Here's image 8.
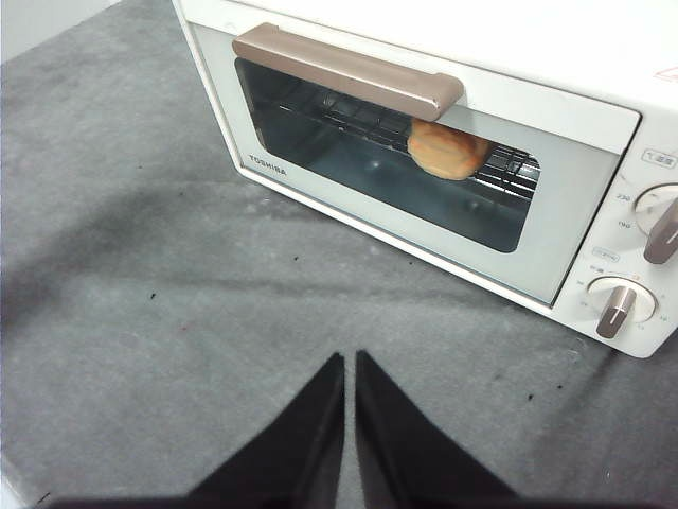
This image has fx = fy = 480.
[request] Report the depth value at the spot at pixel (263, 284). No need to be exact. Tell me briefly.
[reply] Approximately 40 centimeters.
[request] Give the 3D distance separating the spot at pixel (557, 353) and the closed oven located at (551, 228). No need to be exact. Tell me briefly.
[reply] Roughly 12 centimeters.
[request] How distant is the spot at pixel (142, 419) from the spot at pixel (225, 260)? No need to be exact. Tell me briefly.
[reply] It's about 14 centimeters.
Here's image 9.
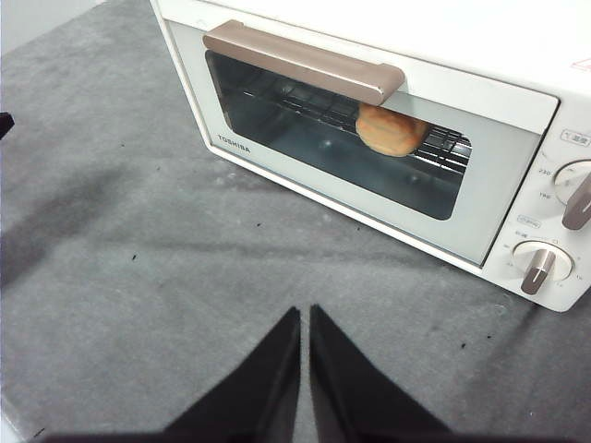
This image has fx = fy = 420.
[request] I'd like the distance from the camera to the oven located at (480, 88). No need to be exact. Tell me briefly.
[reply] That's 21 centimeters.
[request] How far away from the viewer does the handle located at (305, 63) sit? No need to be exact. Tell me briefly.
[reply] About 24 centimeters from the camera.
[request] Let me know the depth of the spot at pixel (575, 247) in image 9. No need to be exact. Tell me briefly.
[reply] It's about 25 centimeters away.
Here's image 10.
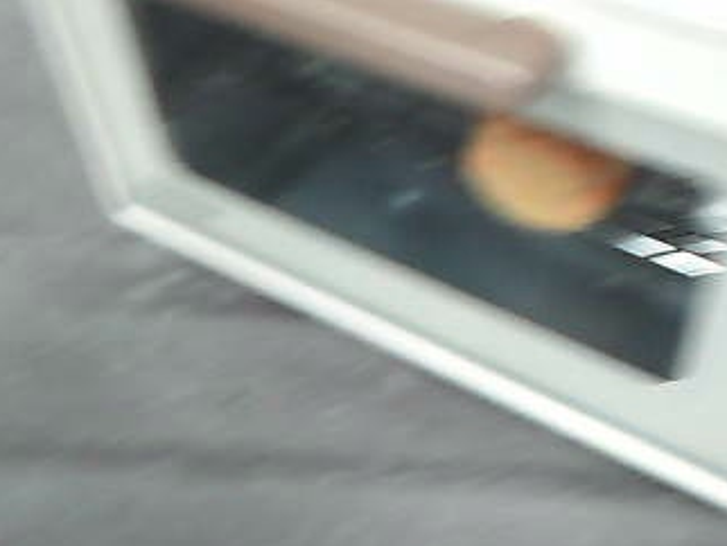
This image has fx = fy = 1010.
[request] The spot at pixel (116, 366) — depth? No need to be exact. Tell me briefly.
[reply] Roughly 43 centimeters from the viewpoint.
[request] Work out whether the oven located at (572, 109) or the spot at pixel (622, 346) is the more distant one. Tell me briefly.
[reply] It would be the spot at pixel (622, 346).
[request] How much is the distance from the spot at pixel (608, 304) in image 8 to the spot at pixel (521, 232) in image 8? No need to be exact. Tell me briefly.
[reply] 6 centimeters
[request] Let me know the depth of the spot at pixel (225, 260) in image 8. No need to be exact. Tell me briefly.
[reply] Roughly 42 centimeters.
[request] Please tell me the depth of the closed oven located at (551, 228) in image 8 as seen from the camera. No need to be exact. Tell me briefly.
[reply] Estimated at 27 centimeters.
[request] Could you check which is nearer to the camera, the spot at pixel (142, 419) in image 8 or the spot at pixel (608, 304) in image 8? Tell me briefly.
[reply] That's the spot at pixel (608, 304) in image 8.
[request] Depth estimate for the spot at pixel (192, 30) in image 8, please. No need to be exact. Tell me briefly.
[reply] Approximately 35 centimeters.
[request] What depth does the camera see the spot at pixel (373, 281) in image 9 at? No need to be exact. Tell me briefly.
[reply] Close to 37 centimeters.
